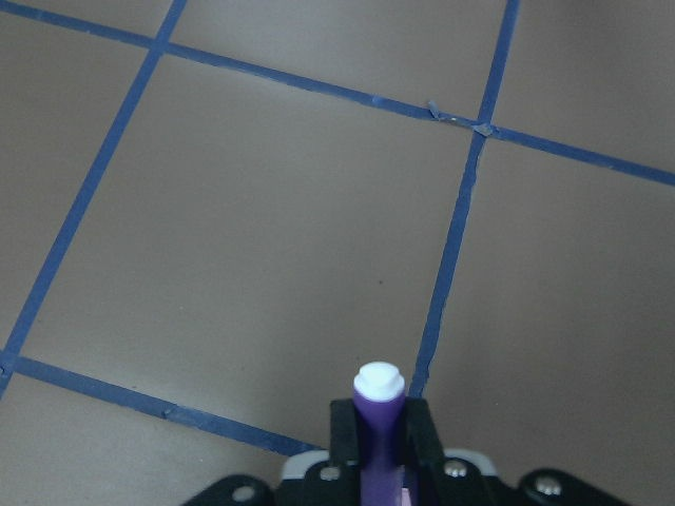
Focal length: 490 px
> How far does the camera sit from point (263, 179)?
33.4 cm
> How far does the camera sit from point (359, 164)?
33.8 cm
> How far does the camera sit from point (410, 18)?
36.9 cm
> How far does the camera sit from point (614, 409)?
30.4 cm
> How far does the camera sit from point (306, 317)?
31.3 cm
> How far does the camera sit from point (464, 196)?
33.4 cm
